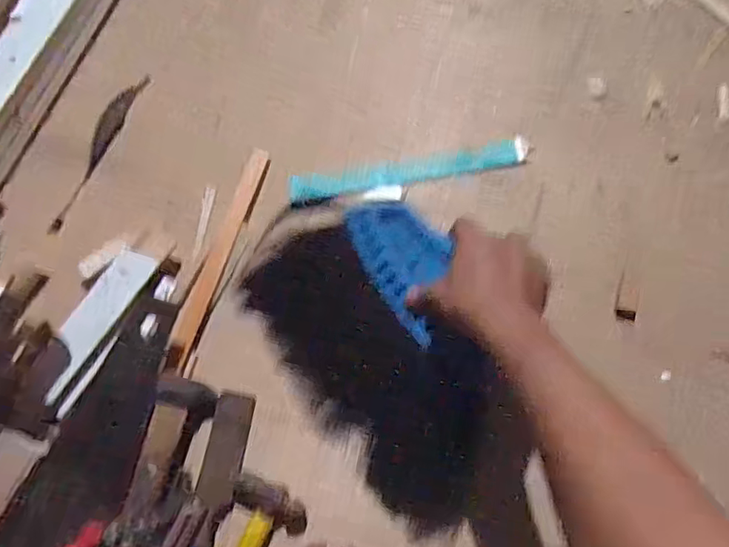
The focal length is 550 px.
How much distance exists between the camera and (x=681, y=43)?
26.62 inches

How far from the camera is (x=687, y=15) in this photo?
683 millimetres

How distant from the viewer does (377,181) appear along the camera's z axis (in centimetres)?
66.0

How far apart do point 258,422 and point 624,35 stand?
2.158 feet

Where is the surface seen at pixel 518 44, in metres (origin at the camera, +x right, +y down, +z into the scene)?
(0.204, -0.303, 0.715)

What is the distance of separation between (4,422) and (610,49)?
0.788 meters

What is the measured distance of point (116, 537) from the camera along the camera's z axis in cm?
53.6

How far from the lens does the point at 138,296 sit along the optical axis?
610 millimetres

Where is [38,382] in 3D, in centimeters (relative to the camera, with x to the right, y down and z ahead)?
(-32.9, 11.0, 58.0)

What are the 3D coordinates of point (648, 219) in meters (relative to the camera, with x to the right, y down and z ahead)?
(0.323, -0.062, 0.604)

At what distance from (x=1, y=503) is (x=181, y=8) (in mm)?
617

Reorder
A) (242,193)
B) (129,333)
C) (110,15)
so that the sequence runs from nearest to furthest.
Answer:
(129,333) → (242,193) → (110,15)

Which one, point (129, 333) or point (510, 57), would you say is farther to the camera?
point (510, 57)

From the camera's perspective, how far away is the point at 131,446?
558mm

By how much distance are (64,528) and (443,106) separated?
1.997 feet

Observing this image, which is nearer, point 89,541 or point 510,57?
point 89,541

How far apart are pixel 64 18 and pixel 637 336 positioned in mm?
802

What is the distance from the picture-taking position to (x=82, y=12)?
745 millimetres

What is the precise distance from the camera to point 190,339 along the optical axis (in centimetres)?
60.9

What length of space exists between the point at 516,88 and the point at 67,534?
692mm

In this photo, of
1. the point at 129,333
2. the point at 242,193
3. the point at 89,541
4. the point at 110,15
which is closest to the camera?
the point at 89,541

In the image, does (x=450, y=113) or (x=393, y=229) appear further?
(x=450, y=113)

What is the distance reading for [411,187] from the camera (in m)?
0.651
